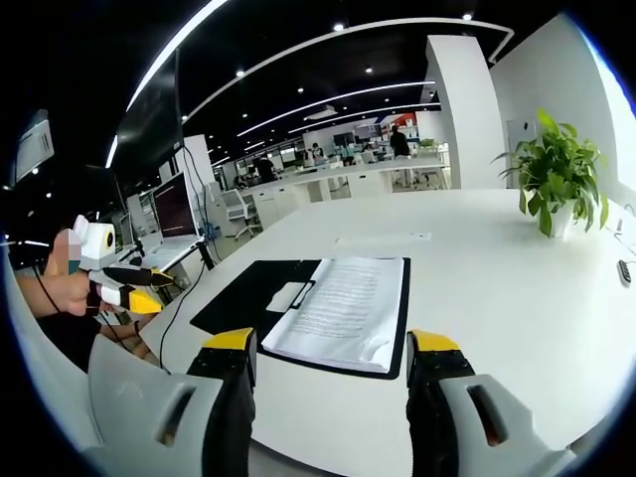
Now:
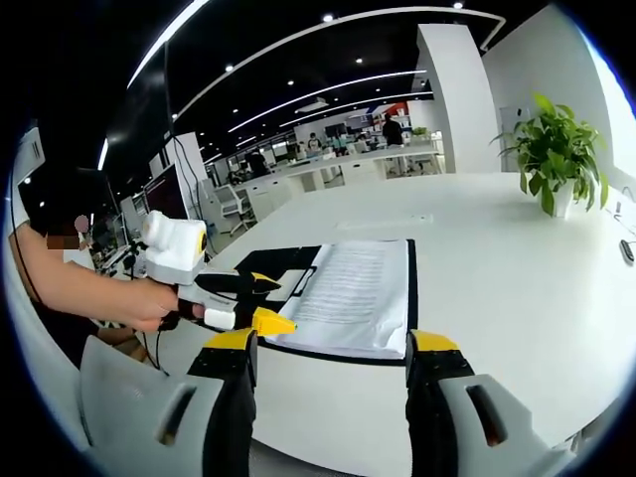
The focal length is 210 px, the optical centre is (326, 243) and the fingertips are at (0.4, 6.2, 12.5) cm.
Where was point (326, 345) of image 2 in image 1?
[319, 356]
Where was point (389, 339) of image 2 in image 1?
[375, 355]
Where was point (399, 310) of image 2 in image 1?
[388, 327]
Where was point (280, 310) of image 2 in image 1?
[279, 321]
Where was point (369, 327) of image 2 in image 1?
[358, 342]
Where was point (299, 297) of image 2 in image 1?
[297, 310]
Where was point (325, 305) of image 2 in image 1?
[320, 319]
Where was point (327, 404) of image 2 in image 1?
[318, 410]
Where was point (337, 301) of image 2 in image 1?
[331, 316]
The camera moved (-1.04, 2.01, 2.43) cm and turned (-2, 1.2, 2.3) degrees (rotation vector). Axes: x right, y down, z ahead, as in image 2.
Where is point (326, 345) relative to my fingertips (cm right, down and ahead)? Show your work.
Match in image 1: (319, 356)
Lens distortion: small
With the camera's turn undone = (319, 356) rotated by (2, -1.2, -2.3) degrees = (319, 347)
Parallax in x = 319 − 326 = -7 px, too small to triangulate
Estimated depth ≈ 26.2 cm
Right of the camera ≈ 0.0 cm
Down from the camera ≈ 13.9 cm
Offset = (right, down, depth) − fingertips = (0.0, 13.9, 26.2) − (0.4, 6.2, 12.5) = (-0.4, 7.7, 13.7) cm
Would the fingertips close on that exact spot? no
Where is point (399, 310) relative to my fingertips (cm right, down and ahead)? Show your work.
Match in image 1: (388, 327)
Lens distortion: too large to triangulate
Estimated depth ≈ 28.1 cm
Right of the camera ≈ 10.6 cm
Down from the camera ≈ 9.8 cm
Offset = (right, down, depth) − fingertips = (10.6, 9.8, 28.1) − (0.4, 6.2, 12.5) = (10.2, 3.6, 15.6) cm
Would the fingertips close on that exact spot? no
